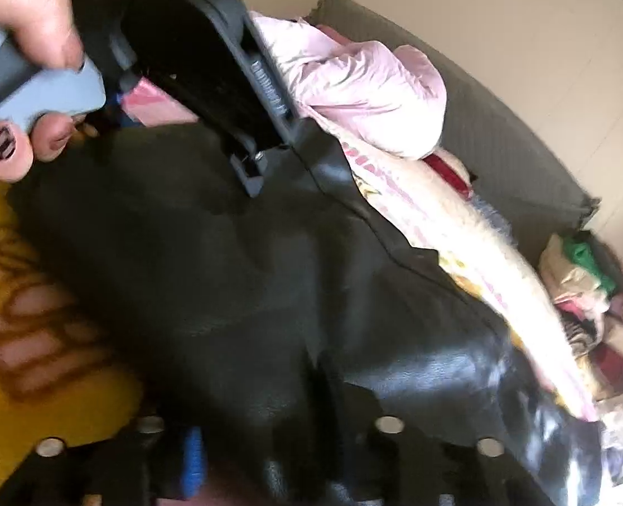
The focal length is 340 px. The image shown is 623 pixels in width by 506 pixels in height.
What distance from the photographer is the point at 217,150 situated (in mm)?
176

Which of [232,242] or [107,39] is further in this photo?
[232,242]

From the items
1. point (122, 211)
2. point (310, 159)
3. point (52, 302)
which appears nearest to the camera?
point (52, 302)

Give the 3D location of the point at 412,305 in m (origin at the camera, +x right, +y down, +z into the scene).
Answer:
(0.058, 0.029, 0.187)

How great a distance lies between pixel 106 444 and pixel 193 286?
0.208ft

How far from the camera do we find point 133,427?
0.233ft

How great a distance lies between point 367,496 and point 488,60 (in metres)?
2.34

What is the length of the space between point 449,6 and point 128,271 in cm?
244.2

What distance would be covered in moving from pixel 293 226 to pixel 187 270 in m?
0.07

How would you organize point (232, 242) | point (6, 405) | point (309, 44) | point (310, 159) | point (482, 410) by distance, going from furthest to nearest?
point (309, 44)
point (310, 159)
point (482, 410)
point (232, 242)
point (6, 405)

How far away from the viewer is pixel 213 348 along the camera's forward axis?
104 millimetres

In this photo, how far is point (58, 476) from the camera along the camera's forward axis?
1.82 inches

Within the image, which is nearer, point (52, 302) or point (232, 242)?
point (52, 302)

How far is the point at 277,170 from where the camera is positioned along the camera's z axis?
0.21 m

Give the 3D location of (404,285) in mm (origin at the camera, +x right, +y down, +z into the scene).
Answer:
(56, 19, 200)

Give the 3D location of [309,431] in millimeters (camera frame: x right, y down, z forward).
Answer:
(1, 57, 100)

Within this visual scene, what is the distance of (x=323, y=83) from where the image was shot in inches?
30.06

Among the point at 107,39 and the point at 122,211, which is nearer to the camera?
the point at 107,39

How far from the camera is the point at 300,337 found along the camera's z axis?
0.418 ft

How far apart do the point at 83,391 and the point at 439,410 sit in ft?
0.52

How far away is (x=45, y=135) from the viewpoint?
7.9 cm

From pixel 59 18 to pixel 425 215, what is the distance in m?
0.60

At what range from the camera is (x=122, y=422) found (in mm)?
85
